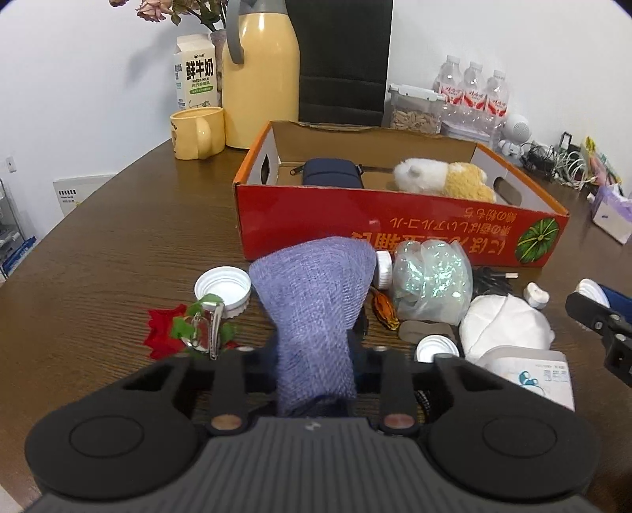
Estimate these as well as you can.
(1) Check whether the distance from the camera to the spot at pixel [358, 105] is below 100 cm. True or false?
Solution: true
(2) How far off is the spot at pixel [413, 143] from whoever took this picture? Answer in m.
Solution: about 0.394 m
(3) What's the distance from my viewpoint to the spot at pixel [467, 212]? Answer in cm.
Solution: about 21.4 cm
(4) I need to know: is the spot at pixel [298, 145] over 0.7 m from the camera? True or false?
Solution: false
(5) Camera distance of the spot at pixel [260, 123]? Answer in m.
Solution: about 0.452 m
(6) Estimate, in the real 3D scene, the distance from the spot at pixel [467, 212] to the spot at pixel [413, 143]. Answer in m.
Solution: about 0.228 m
